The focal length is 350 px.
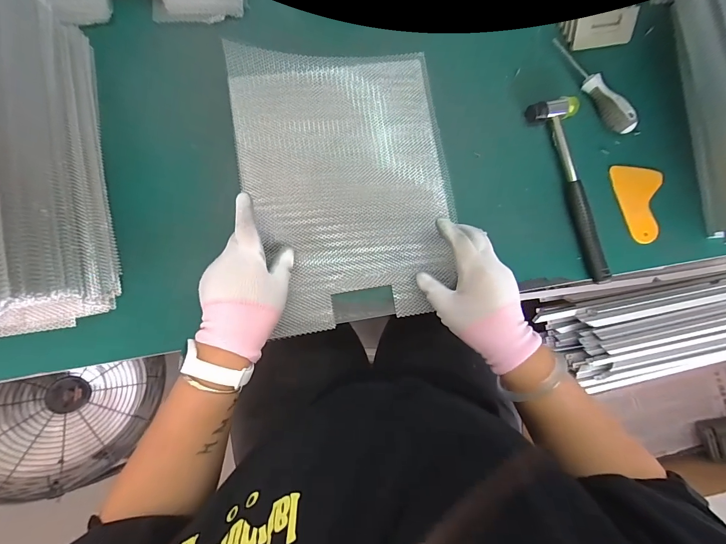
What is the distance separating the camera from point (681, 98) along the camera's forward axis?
49.0 centimetres

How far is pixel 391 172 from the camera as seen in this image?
0.447 metres

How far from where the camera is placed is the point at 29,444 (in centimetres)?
74.7

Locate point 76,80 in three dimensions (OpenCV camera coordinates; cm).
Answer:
(-33.7, -22.5, 41.2)

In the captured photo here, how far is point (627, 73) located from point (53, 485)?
1381mm

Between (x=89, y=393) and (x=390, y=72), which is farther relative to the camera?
(x=89, y=393)

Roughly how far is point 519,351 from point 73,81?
577mm

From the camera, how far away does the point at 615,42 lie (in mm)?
479

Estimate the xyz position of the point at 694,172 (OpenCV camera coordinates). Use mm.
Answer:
(453, -136, 479)

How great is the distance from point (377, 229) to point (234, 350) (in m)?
0.215

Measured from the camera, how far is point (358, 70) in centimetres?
44.0

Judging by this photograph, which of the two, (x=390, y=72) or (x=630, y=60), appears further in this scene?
(x=630, y=60)

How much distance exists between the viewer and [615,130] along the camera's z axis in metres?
0.459

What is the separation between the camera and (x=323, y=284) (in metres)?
0.424

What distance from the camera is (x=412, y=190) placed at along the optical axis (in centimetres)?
44.6

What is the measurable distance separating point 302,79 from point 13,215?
31.9 centimetres

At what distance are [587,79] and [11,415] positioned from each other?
119.8 centimetres

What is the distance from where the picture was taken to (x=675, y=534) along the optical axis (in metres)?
0.213

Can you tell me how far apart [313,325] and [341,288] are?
0.054 m

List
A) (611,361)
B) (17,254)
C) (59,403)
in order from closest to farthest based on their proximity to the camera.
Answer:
(17,254) < (611,361) < (59,403)

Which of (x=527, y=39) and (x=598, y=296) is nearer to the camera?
(x=527, y=39)

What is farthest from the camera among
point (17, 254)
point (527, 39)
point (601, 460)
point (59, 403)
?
point (59, 403)

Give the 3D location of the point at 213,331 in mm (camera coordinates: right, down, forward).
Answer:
(-145, 58, 341)
